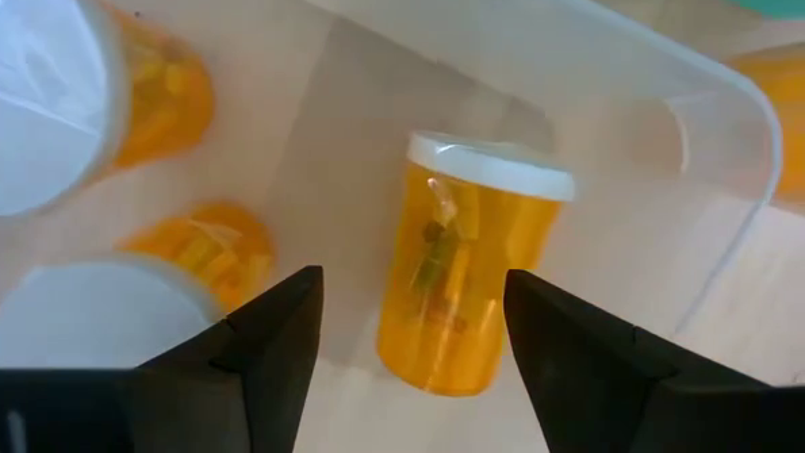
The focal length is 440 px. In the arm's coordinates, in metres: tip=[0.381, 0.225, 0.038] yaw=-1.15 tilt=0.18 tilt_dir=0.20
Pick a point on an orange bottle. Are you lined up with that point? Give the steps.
Orange bottle: at (460, 271)
Where the gripper would land: (414, 284)
Error right in the image ≈ 0.011 m
Error up in the image ≈ 0.005 m
Image right, in the arm's axes = (cos(yaw), sin(yaw)) = (cos(-1.15), sin(-1.15)) = (0.408, -0.913)
Image up, in the arm's axes = (-sin(yaw), cos(yaw)) = (0.913, 0.408)
Move = error right × image right + error up × image up = 0.011 × (0.408, -0.913) + 0.005 × (0.913, 0.408) = (0.009, -0.008) m
Goal = tip + move = (0.381, 0.225) + (0.009, -0.008) = (0.390, 0.217) m
Distance to move = √(0.009² + (-0.008)²) = 0.012 m
Lined up (within 0.02 m)? 0.012 < 0.02, so yes
